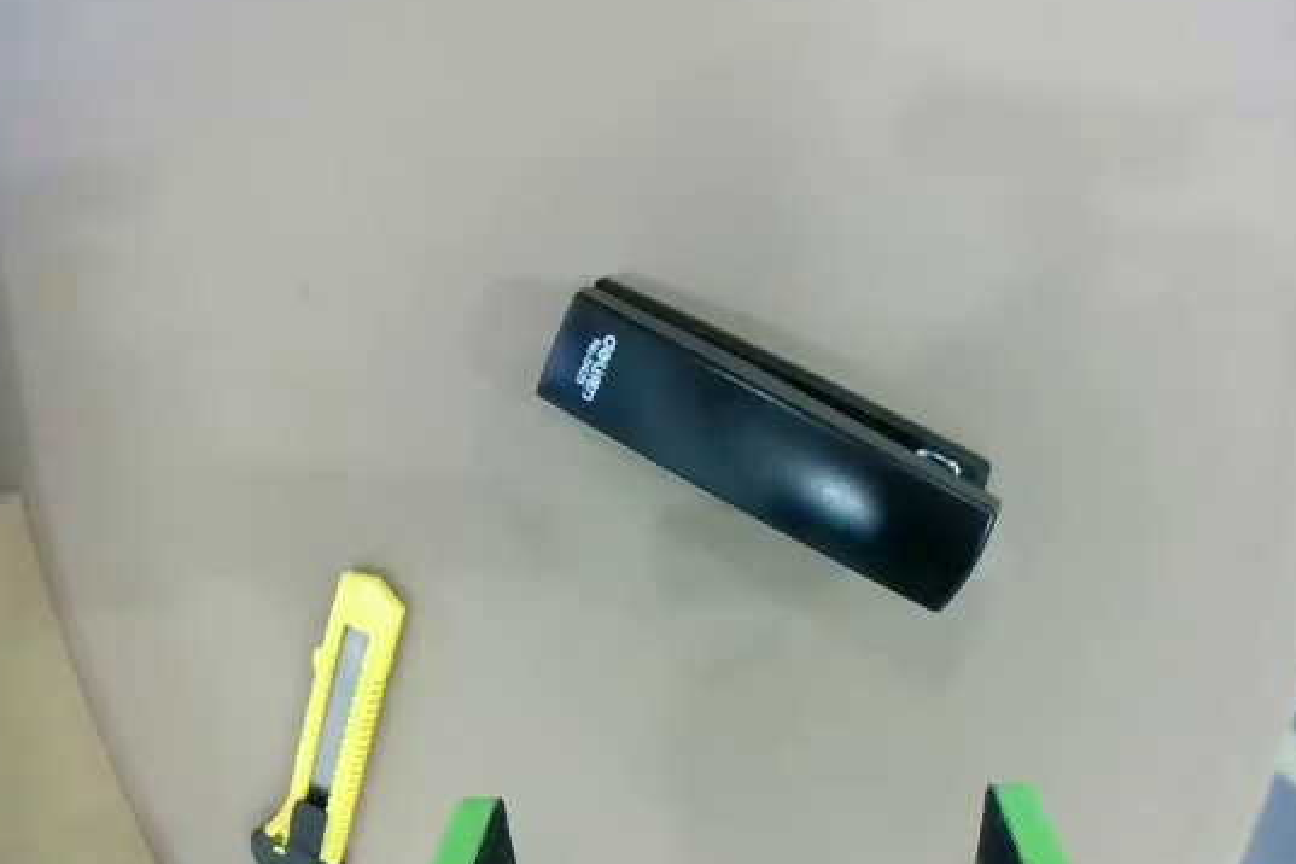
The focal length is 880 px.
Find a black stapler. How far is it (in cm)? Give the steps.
Position in the image: (838, 471)
Opposite edges: (558, 334), (984, 546)
Size in pixels = sqrt((984 - 558)^2 + (546 - 334)^2) = 476 px
Physical size ≈ 10.8 cm
Depth = focal length * physical size / size in pixels = 880 * 10.8 / 476 = 20.0 cm
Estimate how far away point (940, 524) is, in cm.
18.4
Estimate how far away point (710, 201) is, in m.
0.219
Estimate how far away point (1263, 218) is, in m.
0.208
